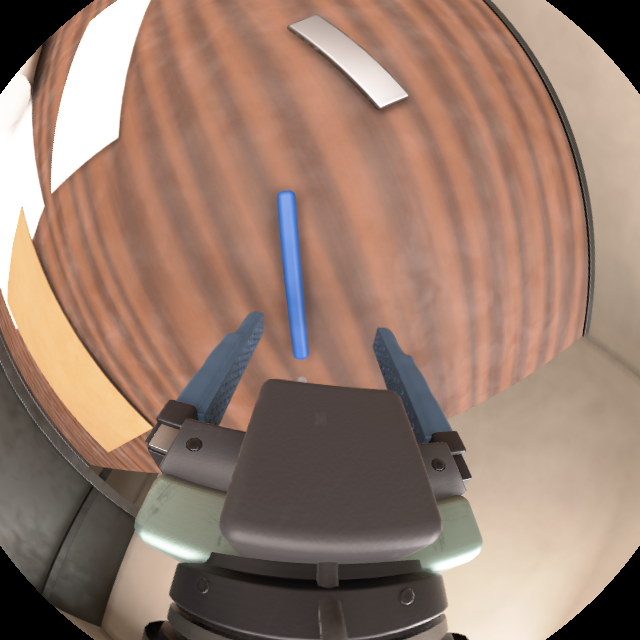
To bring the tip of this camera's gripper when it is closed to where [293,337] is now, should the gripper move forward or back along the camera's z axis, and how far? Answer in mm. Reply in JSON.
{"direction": "forward", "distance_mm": 26}

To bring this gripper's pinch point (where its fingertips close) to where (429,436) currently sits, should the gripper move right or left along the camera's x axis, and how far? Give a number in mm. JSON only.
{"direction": "right", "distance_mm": 42}

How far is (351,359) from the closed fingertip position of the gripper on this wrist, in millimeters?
62

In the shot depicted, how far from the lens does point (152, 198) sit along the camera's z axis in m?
0.156

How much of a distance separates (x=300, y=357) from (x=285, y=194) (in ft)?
0.433

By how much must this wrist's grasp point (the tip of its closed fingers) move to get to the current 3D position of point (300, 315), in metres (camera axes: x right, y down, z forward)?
(-0.015, -0.011, 0.018)

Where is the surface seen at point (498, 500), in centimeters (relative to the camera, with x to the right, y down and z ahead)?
(70.8, 71.6, 54.3)

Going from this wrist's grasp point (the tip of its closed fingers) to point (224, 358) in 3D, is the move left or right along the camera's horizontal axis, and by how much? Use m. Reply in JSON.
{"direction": "left", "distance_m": 0.045}

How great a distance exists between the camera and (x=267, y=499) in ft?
0.080

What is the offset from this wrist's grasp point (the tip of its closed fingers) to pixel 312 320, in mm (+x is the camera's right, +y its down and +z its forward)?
(-6, -7, 32)

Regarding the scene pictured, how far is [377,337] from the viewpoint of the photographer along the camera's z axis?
0.160 m

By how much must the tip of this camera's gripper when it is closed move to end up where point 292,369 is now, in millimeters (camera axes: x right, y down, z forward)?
(-26, 40, 52)

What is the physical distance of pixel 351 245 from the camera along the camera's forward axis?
0.175 meters

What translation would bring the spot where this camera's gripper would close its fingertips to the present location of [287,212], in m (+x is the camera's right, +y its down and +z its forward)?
(-0.023, -0.084, -0.013)

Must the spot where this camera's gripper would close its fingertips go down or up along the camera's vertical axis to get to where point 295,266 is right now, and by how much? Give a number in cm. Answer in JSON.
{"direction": "up", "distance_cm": 4.7}

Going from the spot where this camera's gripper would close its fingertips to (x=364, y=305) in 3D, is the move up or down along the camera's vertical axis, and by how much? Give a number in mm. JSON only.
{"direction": "up", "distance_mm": 20}

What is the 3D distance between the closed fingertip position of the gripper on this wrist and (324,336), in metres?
0.038

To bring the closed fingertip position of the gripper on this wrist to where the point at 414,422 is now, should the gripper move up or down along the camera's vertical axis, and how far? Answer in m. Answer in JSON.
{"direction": "down", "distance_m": 0.035}
